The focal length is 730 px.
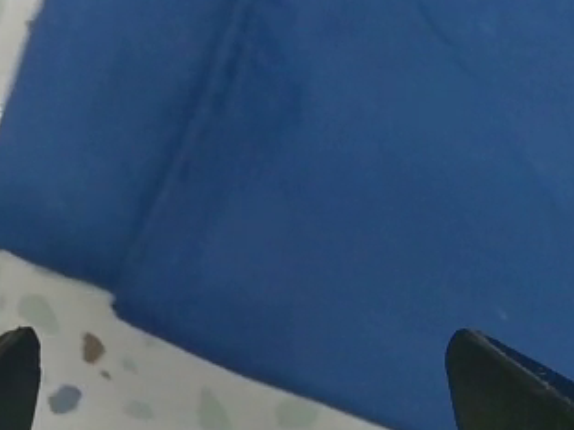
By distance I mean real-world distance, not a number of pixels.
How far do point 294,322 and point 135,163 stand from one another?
0.268 feet

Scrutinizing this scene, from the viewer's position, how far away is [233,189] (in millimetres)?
253

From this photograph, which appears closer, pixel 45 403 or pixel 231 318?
pixel 231 318

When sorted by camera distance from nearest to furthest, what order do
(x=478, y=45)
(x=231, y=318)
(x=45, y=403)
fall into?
(x=231, y=318) < (x=478, y=45) < (x=45, y=403)

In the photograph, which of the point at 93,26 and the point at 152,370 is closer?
the point at 93,26

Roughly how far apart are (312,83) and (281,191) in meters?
0.041

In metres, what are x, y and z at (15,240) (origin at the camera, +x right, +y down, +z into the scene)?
(-0.102, 0.010, 0.266)

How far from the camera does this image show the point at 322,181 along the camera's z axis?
0.860 ft

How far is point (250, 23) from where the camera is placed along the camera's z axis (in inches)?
10.49

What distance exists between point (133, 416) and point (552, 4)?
0.239m

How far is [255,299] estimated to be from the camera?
0.828 ft

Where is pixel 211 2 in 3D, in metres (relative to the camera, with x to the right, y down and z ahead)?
(-0.029, -0.079, 0.276)

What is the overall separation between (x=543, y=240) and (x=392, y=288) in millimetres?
59

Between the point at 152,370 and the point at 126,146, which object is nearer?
the point at 126,146

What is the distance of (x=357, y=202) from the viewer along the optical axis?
263 millimetres

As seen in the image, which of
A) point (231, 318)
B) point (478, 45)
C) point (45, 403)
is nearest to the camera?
point (231, 318)

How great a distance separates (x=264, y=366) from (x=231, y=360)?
1.2cm

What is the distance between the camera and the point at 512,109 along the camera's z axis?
0.893 feet

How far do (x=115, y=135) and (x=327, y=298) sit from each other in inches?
3.84

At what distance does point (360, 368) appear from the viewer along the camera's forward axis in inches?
10.10

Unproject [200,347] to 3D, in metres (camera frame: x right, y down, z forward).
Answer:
(-0.031, 0.047, 0.253)

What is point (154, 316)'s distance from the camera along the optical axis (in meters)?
0.247

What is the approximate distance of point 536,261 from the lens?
26.8 cm
